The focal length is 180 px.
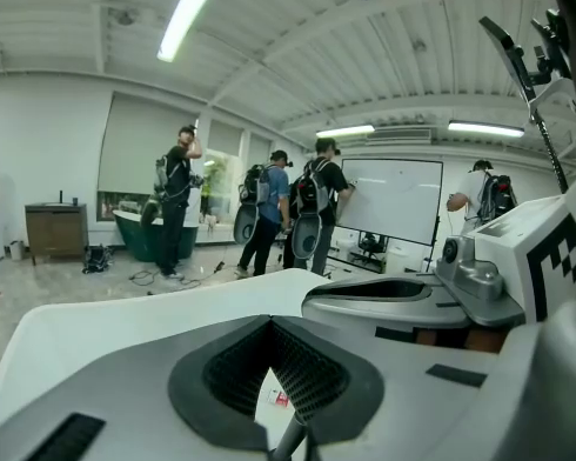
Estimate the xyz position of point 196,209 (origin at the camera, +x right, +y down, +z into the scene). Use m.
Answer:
(-1.672, -0.384, 2.997)

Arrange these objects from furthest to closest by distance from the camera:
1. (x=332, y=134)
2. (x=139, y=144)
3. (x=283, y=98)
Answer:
(x=332, y=134)
(x=283, y=98)
(x=139, y=144)

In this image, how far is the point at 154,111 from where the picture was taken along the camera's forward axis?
2083mm

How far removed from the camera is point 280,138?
4.03 metres

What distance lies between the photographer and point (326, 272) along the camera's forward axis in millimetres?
2835

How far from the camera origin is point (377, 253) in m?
3.48

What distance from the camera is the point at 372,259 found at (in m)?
3.58

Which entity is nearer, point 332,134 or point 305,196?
point 305,196

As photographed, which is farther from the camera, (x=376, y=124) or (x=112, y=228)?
(x=376, y=124)

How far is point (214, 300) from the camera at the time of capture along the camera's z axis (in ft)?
2.23

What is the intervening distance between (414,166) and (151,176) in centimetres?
369.0

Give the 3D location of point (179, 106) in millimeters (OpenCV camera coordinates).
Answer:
(-1795, -2135, 2309)

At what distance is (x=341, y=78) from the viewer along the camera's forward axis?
1.98m

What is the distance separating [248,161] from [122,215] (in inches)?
104.58

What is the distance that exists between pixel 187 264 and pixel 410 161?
3.06 metres

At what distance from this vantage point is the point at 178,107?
7.652ft

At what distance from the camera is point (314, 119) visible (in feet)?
10.19

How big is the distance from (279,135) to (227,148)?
1408 millimetres

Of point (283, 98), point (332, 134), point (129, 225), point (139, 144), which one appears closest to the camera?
point (129, 225)

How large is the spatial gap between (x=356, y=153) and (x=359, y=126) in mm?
1097

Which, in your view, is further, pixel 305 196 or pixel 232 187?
pixel 232 187

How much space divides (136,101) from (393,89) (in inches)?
152.14

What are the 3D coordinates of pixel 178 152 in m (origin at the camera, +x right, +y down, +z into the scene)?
(-1.135, -0.830, 1.558)
